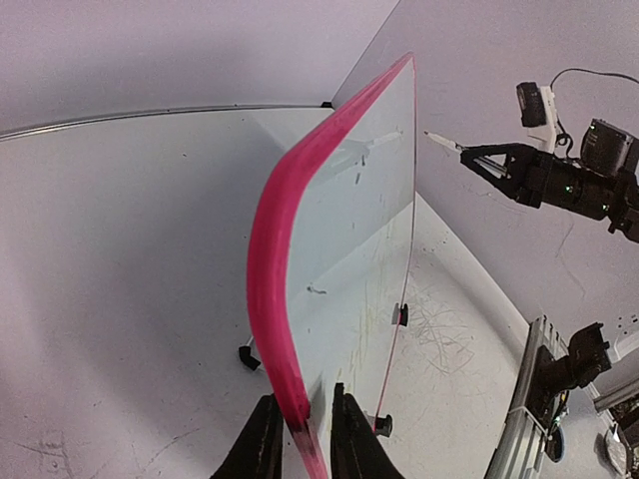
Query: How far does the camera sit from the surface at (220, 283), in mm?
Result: 351 millimetres
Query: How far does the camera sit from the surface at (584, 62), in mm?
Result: 450 millimetres
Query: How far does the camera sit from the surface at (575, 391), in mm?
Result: 558 millimetres
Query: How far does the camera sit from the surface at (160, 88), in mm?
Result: 482 millimetres
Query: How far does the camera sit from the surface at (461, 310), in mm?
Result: 534 millimetres
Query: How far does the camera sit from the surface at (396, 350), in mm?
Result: 408 millimetres
